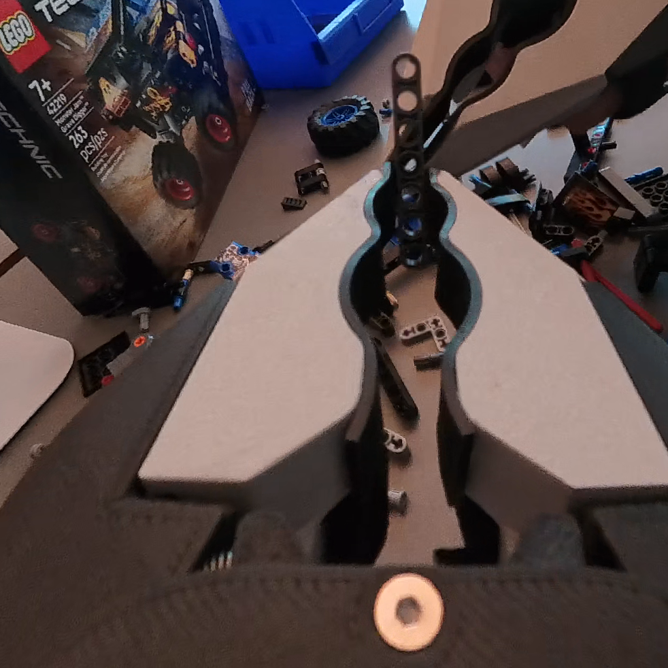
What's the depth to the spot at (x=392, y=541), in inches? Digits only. 9.1
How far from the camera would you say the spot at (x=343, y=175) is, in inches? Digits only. 15.9
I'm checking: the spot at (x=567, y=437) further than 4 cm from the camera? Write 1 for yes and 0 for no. 1
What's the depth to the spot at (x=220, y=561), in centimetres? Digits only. 6.7
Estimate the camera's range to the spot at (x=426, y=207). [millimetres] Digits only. 125
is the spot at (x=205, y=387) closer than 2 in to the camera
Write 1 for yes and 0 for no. 0
